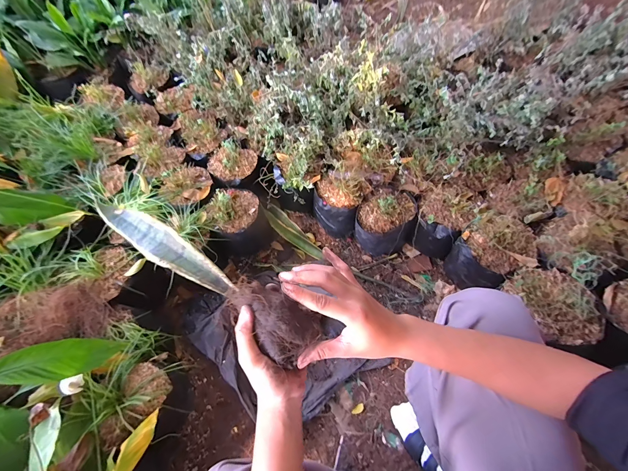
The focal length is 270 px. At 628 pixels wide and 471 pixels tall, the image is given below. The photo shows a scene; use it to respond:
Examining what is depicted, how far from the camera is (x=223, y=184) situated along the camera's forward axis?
0.788 metres

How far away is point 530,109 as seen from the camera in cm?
66.5

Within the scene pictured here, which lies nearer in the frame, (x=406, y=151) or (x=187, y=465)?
(x=187, y=465)

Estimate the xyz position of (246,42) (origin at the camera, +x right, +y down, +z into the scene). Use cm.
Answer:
(-24.2, -69.8, 98.5)

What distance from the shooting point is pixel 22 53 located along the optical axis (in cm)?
97.5

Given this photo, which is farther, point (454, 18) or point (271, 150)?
point (454, 18)

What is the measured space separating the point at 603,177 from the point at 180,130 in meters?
1.205

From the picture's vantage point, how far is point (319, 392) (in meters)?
0.644

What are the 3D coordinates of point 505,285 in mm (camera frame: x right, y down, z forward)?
(404, 105, 575)

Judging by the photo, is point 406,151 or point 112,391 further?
point 406,151

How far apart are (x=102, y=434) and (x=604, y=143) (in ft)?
4.299

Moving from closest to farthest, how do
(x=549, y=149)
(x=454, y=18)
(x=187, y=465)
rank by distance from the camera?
1. (x=187, y=465)
2. (x=549, y=149)
3. (x=454, y=18)

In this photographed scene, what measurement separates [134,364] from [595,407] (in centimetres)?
71.5

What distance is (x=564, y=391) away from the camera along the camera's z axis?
27.3 centimetres

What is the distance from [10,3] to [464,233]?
1.636m

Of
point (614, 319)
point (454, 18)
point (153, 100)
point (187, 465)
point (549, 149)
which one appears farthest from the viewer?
point (454, 18)

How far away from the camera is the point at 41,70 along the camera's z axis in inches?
40.67

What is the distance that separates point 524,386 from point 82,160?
1126 millimetres

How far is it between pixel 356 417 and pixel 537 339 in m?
0.454

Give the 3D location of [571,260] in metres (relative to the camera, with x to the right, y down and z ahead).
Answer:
(0.502, 0.049, 0.530)

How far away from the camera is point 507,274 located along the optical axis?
58.0 centimetres

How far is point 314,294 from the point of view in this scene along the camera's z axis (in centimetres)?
26.6

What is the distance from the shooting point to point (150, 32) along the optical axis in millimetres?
997
